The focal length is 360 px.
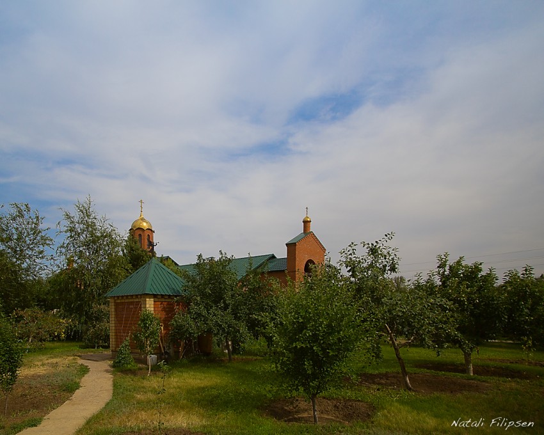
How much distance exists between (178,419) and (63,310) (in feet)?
64.4

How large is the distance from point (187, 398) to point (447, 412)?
19.7 feet

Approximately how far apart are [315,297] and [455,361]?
12092 mm

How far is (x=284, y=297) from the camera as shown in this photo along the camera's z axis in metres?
8.56

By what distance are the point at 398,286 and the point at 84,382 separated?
10136mm

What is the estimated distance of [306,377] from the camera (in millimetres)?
7160

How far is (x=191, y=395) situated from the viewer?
9.29m

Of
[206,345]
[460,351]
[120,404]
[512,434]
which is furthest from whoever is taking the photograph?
[460,351]

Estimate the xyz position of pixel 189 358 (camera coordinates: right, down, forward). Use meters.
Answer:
(-3.59, 6.12, 15.49)

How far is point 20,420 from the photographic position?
721cm

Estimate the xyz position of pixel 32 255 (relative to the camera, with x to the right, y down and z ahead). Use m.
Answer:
(-15.23, 2.42, 22.70)

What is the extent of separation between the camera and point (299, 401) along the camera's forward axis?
884 cm

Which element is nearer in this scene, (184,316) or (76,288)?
(184,316)

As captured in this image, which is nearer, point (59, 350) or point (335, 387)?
point (335, 387)

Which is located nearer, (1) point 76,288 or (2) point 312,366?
(2) point 312,366

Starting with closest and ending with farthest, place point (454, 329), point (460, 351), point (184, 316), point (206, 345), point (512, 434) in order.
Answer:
point (512, 434) → point (454, 329) → point (184, 316) → point (206, 345) → point (460, 351)

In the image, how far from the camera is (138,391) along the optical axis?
9844mm

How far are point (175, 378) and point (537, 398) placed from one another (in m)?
9.96

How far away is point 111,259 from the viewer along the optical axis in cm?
2289

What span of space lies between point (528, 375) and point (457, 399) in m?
5.64

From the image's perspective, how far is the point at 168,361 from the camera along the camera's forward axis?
47.9 ft

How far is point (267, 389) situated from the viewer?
7953mm

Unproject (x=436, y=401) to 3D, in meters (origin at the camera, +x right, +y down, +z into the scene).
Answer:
(3.92, 4.38, 8.50)
